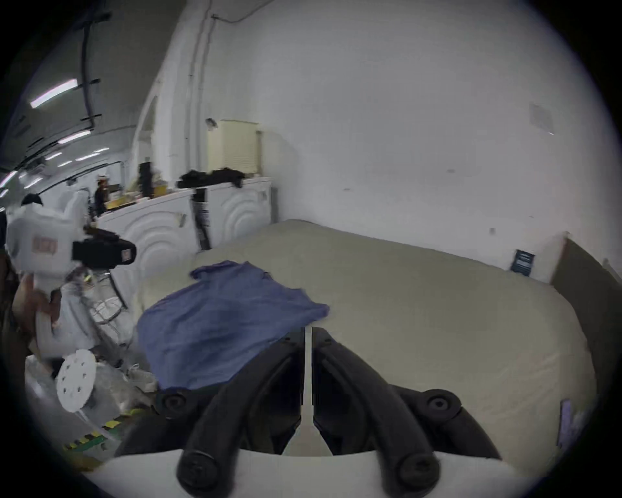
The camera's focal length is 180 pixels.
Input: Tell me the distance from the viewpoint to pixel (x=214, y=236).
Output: The depth is 1065 mm.
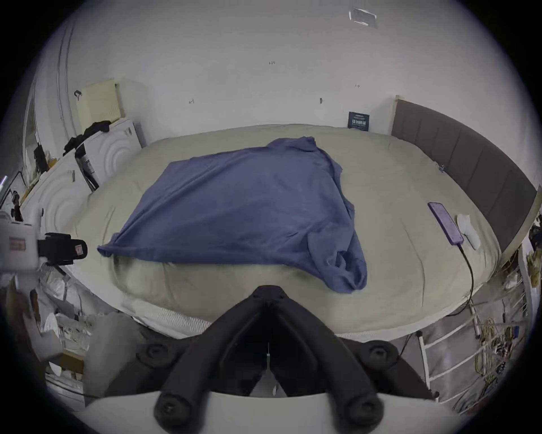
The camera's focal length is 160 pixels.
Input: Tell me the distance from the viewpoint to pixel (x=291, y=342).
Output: The depth is 63 mm.
